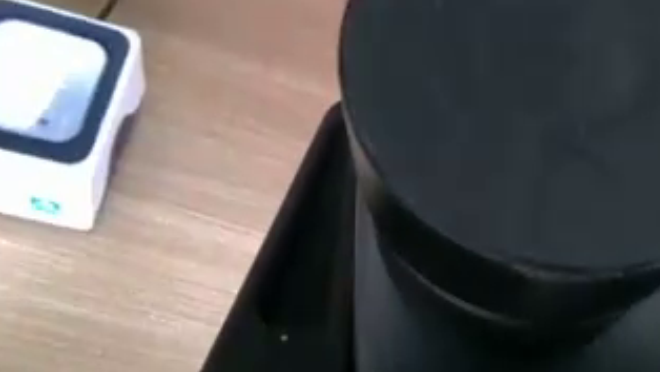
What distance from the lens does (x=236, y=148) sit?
0.492 m

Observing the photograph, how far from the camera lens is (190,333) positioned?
43.2 centimetres

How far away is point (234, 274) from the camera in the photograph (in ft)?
1.489

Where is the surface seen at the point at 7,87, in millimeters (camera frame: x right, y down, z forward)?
(-175, -55, 397)

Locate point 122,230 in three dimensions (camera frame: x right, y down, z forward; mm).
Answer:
(-127, 26, 450)

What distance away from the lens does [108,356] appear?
0.417m

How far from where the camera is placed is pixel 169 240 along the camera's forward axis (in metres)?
0.454

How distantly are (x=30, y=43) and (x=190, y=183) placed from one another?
0.420ft

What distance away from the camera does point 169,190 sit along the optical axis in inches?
18.42

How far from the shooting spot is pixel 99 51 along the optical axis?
1.366 feet

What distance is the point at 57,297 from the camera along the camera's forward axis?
0.425m

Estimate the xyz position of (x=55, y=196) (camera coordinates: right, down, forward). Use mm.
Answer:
(-146, 5, 392)

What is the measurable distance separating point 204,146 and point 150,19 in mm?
110

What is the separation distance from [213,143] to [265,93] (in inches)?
2.28

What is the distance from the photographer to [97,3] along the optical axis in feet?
1.697
